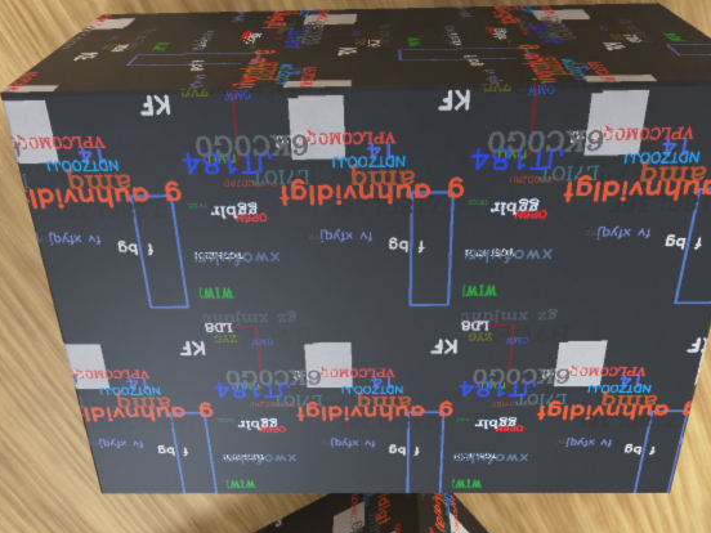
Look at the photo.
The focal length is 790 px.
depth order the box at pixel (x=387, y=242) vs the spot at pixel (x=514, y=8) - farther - the spot at pixel (x=514, y=8)
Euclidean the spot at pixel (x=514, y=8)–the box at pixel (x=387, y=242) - 76 mm
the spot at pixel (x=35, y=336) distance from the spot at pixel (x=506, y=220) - 164 mm
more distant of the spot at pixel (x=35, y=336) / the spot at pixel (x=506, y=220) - the spot at pixel (x=35, y=336)
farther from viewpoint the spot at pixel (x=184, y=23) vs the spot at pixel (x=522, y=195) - the spot at pixel (x=184, y=23)
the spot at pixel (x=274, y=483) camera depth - 189 mm
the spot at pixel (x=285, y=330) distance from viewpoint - 166 mm
